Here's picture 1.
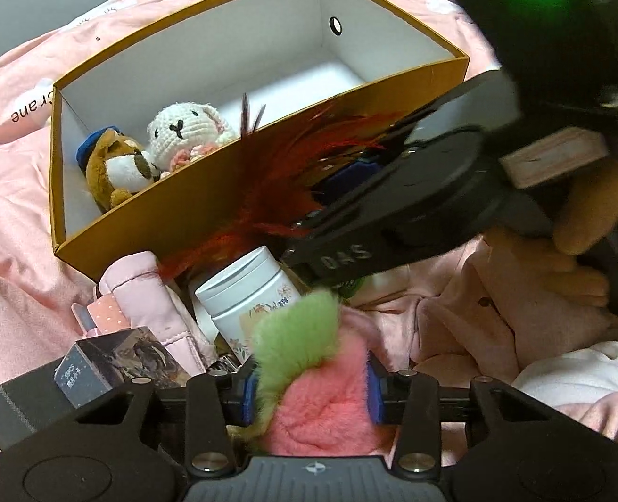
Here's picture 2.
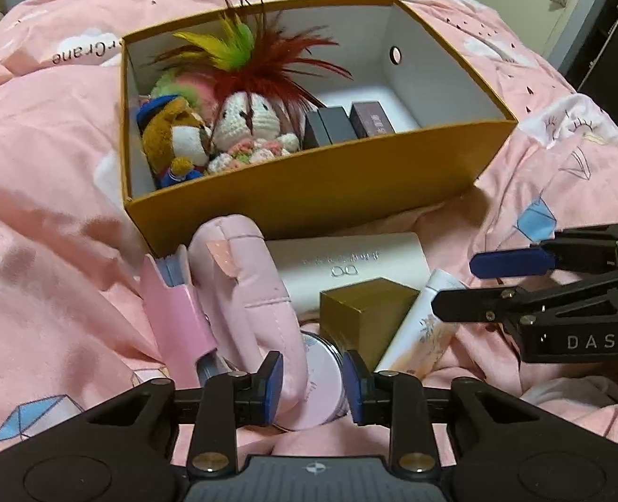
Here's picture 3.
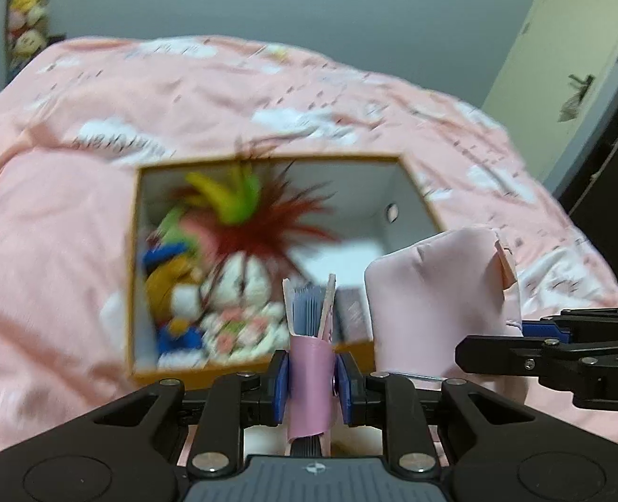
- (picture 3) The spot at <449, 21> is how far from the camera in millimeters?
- 1882 mm
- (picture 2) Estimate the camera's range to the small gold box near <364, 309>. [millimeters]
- 207 mm
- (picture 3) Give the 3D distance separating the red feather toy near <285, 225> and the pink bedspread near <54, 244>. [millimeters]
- 230 mm
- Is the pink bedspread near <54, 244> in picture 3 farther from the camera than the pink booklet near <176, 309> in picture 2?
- Yes
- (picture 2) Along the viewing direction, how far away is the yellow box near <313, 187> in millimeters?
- 235 mm
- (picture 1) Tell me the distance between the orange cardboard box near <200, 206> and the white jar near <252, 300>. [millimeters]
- 80 mm
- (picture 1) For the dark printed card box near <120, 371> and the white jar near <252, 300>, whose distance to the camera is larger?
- The white jar
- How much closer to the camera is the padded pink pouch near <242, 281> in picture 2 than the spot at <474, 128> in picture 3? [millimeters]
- 795 mm
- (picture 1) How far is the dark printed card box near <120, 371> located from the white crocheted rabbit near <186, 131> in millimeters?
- 191 mm
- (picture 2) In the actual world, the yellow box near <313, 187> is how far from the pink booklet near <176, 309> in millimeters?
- 118 mm
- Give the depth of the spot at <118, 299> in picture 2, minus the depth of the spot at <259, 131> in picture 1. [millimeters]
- 43 mm
